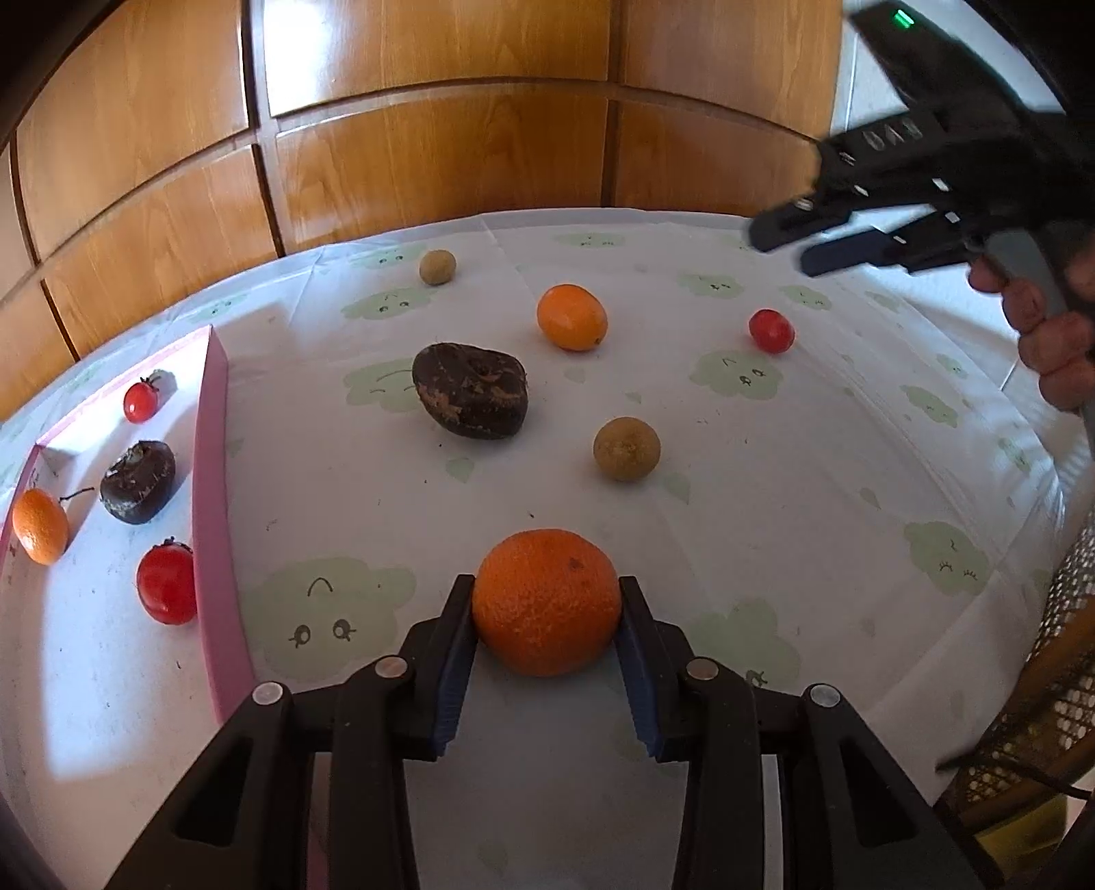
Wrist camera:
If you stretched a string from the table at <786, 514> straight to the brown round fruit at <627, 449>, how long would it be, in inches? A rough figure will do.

roughly 3 in

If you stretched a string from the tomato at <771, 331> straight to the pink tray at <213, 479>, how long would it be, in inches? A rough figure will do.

roughly 12 in

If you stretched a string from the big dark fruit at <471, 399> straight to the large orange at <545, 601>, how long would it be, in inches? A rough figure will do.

roughly 3 in

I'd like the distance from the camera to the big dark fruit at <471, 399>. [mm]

The big dark fruit at <471, 399> sits about 150 mm away.

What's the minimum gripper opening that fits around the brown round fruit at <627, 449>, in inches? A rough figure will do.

Around 1 in across.

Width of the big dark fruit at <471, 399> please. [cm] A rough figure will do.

That'd be about 5 cm.

